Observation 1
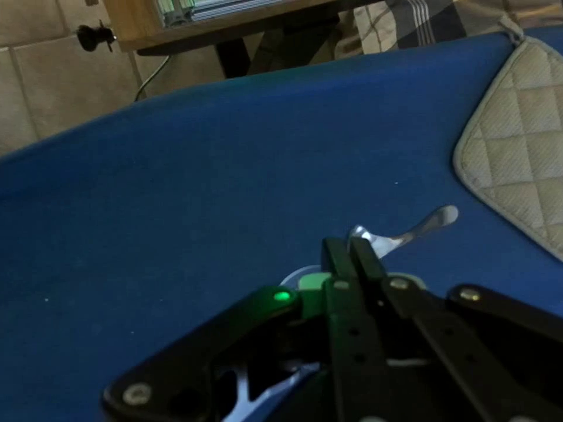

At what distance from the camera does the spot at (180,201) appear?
39.4 centimetres
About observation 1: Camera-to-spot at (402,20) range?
93.7 centimetres
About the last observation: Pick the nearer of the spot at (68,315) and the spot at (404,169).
the spot at (68,315)
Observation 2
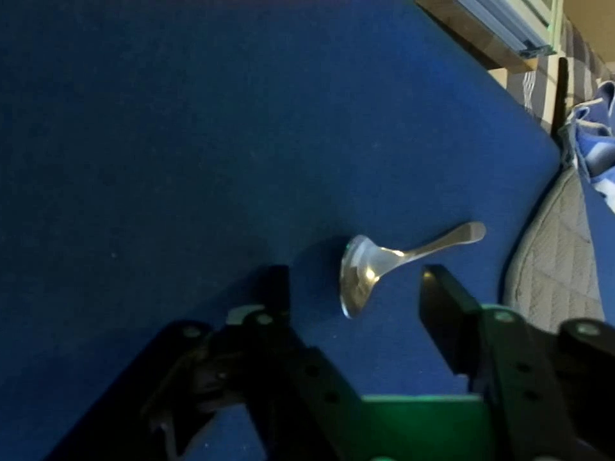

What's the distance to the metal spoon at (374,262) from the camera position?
21.1 centimetres
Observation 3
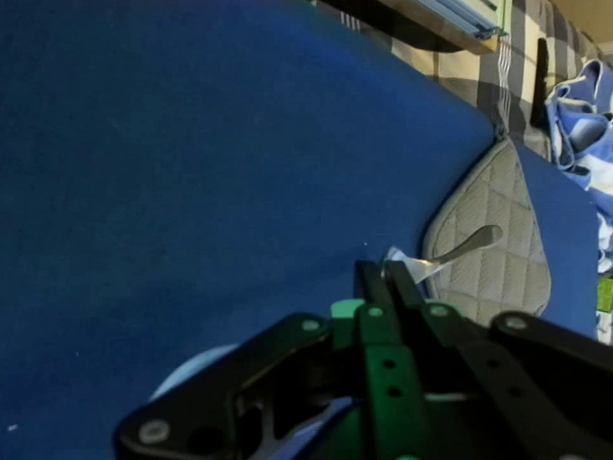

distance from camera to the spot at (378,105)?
32.8 centimetres
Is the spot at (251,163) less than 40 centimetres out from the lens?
yes
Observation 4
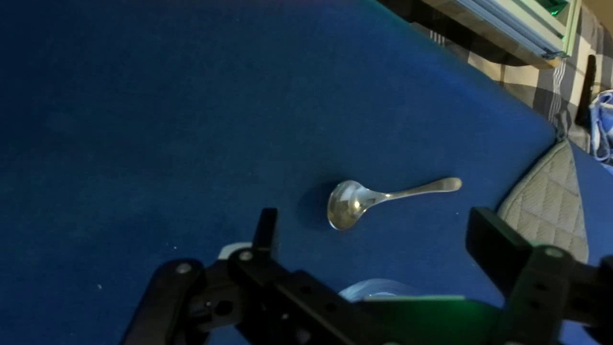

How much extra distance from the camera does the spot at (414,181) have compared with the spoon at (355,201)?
4.6 centimetres
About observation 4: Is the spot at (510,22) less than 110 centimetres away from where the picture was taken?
yes
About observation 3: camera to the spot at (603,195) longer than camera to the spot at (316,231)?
yes
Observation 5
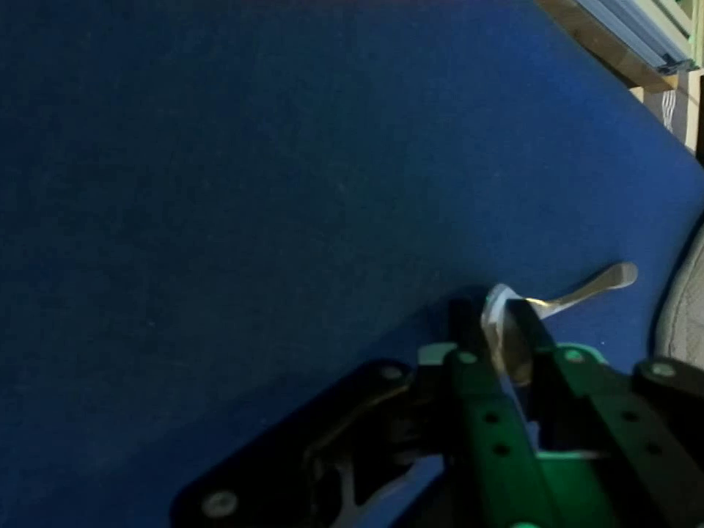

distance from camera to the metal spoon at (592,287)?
24.5 centimetres
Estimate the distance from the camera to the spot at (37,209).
9.5 centimetres
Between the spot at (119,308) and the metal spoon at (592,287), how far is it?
21.1 centimetres
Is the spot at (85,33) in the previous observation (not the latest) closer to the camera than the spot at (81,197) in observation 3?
yes
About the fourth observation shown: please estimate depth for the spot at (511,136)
38.6 centimetres
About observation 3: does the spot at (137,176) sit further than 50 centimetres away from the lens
no
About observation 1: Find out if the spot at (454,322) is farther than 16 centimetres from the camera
no
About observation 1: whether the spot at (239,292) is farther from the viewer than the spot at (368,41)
no
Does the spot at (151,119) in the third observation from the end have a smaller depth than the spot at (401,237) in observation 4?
yes
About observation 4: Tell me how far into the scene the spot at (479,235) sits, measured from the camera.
15.0 centimetres
